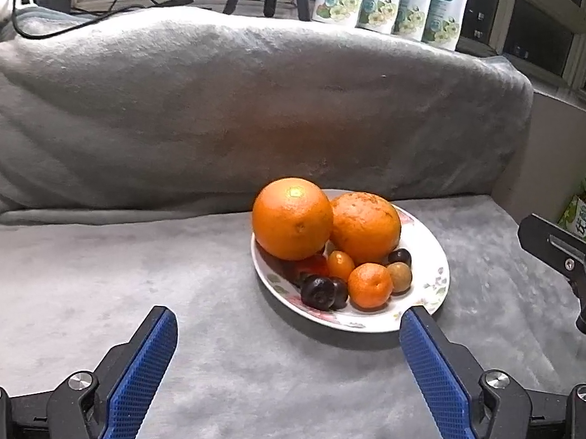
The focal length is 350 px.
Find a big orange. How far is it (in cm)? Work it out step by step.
Position in the image: (290, 213)
Edge pixels: (292, 178), (292, 260)
Size in pixels = 260 - 178 = 82 px
Real size ~ 6.2 cm
Depth = focal length * real size / size in pixels = 350 * 6.2 / 82 = 26.5 cm
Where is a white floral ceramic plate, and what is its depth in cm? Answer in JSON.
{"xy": [430, 284], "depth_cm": 28.5}
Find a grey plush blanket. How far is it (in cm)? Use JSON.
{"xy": [169, 108], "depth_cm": 27.2}
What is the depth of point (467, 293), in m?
0.310
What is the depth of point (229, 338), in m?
0.247
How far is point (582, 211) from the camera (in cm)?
56.7
